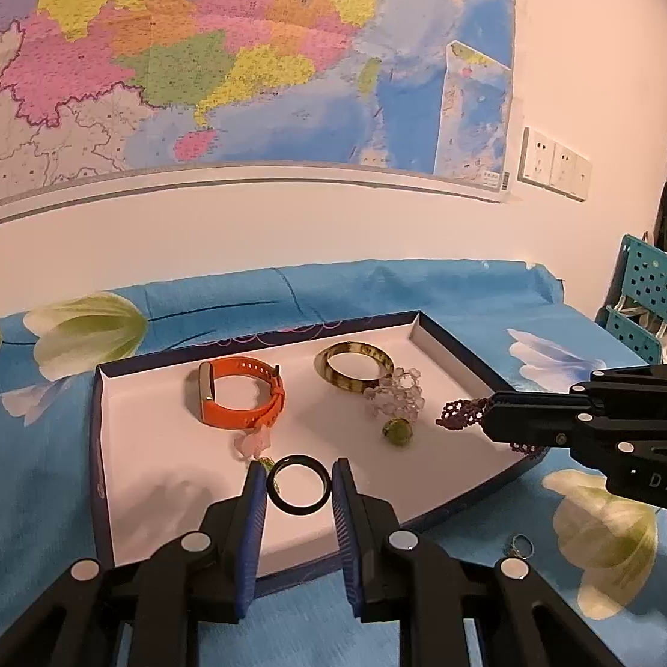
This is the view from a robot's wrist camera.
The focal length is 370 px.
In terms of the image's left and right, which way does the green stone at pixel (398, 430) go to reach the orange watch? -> left
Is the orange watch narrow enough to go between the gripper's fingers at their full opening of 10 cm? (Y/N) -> Y
